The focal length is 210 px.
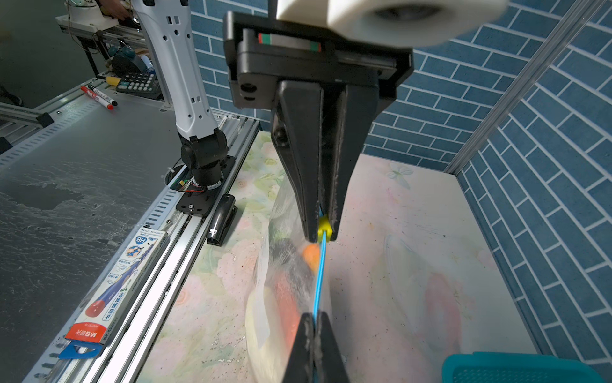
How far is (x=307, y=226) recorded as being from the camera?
12.3 centimetres

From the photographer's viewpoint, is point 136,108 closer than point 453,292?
No

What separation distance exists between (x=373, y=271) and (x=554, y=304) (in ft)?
1.221

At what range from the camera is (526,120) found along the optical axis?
57.6cm

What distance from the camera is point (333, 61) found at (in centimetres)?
10.2

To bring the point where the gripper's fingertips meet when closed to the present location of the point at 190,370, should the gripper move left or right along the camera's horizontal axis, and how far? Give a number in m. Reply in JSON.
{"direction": "left", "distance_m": 0.183}

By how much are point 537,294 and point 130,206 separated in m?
0.919

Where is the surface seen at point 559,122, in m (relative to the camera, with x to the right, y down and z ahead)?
(0.575, -0.173, 0.500)

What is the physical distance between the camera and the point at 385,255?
51.3 cm

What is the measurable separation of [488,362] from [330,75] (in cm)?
41.8

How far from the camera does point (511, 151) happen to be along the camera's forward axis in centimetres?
60.4

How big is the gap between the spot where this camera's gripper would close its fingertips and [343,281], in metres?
0.382

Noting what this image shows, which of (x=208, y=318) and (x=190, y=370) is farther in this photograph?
(x=208, y=318)

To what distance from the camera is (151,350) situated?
333 millimetres

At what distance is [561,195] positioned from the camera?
469mm

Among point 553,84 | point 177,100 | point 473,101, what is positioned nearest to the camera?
point 177,100

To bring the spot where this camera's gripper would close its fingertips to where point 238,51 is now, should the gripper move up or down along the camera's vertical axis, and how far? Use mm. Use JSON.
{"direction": "up", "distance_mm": 110}

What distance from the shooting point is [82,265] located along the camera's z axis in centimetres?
38.5

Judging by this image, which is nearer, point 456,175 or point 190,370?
point 190,370

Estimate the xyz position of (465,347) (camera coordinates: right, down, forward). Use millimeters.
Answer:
(297, 265, 416)

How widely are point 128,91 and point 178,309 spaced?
2.348 ft

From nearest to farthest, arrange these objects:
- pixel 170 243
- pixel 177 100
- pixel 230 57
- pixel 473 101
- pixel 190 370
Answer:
pixel 230 57 → pixel 190 370 → pixel 177 100 → pixel 170 243 → pixel 473 101

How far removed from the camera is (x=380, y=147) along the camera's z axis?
0.786 metres

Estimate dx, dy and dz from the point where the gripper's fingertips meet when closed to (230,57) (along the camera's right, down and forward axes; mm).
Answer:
(-35, -110, 2)

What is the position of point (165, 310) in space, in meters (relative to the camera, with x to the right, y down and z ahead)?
(-0.249, 0.175, 0.365)

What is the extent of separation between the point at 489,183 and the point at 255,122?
2.526 feet

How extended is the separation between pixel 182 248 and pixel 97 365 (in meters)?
0.189
